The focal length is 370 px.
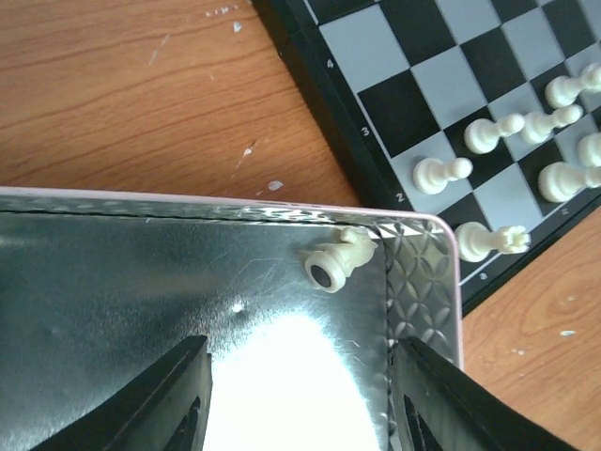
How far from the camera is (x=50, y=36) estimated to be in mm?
135

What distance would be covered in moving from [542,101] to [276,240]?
15.7 cm

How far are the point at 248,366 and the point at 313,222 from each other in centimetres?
6.3

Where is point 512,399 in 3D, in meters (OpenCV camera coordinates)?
(0.111, 0.089, 0.187)

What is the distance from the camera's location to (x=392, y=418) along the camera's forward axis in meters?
0.16

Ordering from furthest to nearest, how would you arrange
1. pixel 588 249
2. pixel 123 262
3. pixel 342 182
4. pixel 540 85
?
pixel 588 249
pixel 540 85
pixel 342 182
pixel 123 262

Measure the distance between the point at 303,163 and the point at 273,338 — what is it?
0.246ft

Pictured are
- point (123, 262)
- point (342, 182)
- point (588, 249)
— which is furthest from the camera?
point (588, 249)

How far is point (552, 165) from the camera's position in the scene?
0.591 feet

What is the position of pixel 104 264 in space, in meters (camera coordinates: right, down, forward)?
(-0.070, 0.014, 0.132)

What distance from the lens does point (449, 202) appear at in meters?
0.17

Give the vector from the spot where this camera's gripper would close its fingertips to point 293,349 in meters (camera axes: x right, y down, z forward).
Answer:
(-0.003, 0.015, 0.055)

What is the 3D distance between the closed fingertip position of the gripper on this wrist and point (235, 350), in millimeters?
56

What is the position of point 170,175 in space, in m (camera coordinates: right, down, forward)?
(-0.050, -0.020, 0.144)

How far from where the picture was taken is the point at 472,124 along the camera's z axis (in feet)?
0.55

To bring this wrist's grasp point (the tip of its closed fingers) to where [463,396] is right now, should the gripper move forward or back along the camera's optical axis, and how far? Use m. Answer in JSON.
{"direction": "back", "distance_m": 0.032}

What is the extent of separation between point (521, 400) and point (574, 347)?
4.7 centimetres

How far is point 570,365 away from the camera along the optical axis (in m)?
0.20

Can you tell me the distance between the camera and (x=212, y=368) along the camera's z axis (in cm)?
14.0

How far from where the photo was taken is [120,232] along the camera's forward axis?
13.4 cm

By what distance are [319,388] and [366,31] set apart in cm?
15.4

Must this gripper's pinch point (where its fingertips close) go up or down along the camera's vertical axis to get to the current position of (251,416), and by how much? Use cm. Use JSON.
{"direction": "down", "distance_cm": 3.9}

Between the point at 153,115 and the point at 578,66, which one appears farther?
the point at 578,66

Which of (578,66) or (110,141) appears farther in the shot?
(578,66)

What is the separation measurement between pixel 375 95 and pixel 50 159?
0.13 metres

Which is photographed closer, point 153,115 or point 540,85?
point 153,115

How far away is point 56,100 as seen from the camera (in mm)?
134
